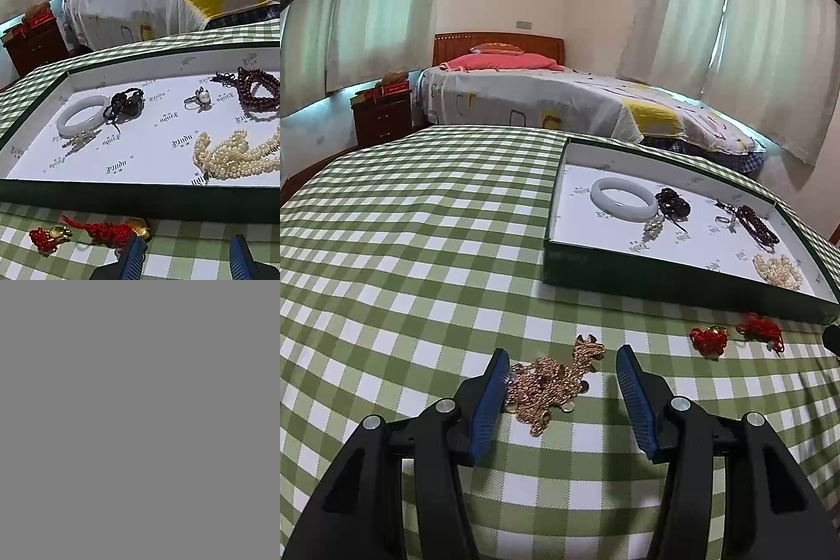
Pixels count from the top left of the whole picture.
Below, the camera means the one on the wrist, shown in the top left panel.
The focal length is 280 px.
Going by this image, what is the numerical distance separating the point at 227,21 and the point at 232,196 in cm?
55.0

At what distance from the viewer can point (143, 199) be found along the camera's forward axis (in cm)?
16.7

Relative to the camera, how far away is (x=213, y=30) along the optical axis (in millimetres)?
489

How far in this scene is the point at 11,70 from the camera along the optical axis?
236.4cm

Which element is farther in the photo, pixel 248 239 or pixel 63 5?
pixel 63 5

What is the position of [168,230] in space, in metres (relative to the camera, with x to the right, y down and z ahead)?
(0.018, 0.057, 0.170)

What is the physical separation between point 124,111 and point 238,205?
17.5 centimetres

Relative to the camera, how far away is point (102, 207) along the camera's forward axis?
19.2cm

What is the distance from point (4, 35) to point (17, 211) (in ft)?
7.01

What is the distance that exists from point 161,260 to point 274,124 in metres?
0.14

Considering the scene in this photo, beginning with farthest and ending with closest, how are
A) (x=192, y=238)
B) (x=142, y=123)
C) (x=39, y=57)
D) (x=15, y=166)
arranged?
(x=39, y=57) > (x=15, y=166) > (x=142, y=123) > (x=192, y=238)

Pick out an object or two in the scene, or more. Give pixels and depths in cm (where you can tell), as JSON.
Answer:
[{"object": "dark red beads", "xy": [261, 92]}, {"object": "pearl strand", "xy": [249, 153]}, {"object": "white bangle", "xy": [82, 114]}, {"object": "ring", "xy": [199, 98]}, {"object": "tray", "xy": [186, 201], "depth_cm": 15.4}, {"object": "dark cord knot", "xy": [125, 103]}]

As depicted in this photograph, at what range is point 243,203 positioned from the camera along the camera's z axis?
14.0 cm

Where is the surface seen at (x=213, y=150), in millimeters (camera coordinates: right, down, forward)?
(54, 7, 201)

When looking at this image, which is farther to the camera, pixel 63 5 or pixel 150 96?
pixel 63 5

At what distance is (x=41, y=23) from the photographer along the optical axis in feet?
6.43

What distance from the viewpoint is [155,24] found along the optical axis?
2.245 ft

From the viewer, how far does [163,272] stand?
147mm
